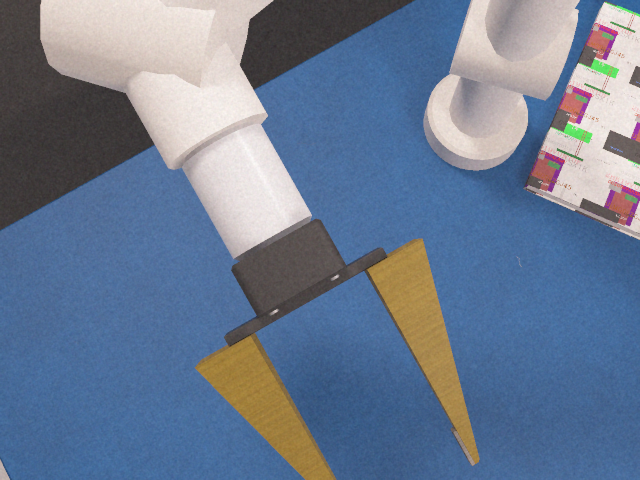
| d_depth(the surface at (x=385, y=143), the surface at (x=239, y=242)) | 40.1 centimetres |
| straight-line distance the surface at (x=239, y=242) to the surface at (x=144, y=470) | 38.5 centimetres |
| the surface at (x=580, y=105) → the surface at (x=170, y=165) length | 53.0 centimetres |
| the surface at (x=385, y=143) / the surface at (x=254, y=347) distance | 43.6 centimetres |
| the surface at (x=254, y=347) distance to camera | 38.3 centimetres |
